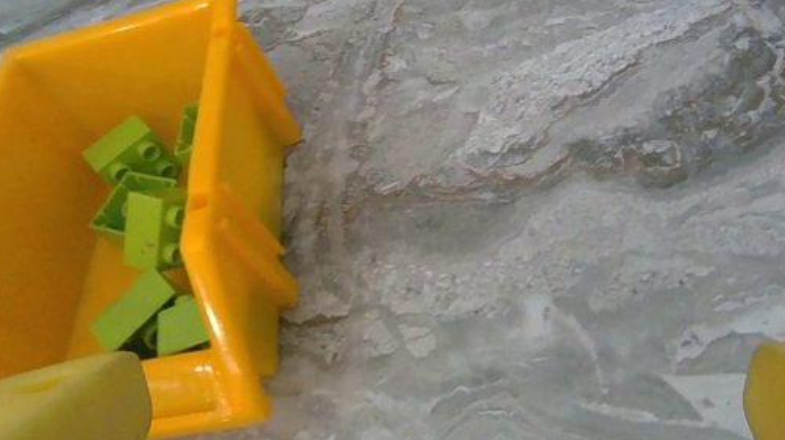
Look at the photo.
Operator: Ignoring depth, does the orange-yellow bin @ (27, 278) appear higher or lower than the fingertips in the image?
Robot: higher
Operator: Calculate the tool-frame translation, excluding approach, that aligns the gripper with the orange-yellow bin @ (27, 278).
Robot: 0.175 m to the left, 0.087 m down
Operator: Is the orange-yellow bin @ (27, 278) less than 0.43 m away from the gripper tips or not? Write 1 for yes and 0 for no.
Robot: 1
